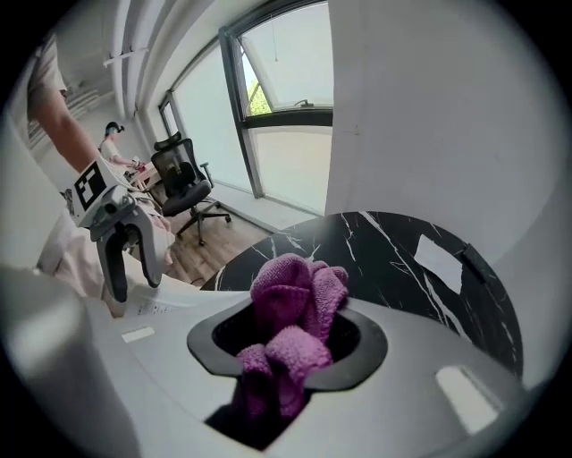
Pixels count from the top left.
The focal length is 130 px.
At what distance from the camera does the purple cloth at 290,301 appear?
2.9 inches
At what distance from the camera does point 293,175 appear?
45.2 inches
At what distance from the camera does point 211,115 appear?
45.0 inches
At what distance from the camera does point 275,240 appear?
11.2 inches
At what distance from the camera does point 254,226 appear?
53.4 inches
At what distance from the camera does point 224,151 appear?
55.9 inches
